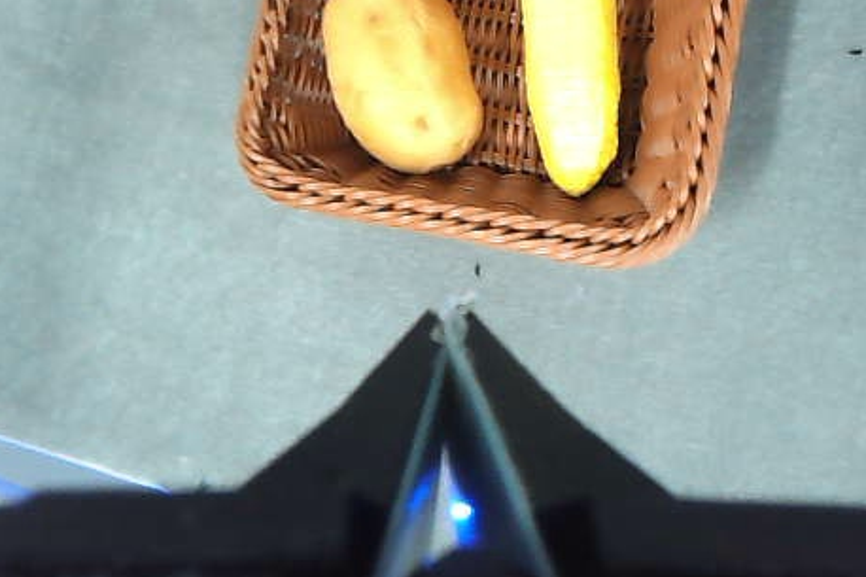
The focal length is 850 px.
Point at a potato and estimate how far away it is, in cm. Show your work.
Location: (403, 91)
Opposite edges: (329, 82), (464, 46)
Size in pixels = sqrt((464 - 329)^2 + (82 - 46)^2) = 140 px
Actual size ≈ 5.7 cm
Distance = focal length * actual size / size in pixels = 850 * 5.7 / 140 = 34.6 cm
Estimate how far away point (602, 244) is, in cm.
30.6
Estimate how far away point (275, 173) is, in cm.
33.9
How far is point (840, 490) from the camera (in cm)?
33.4
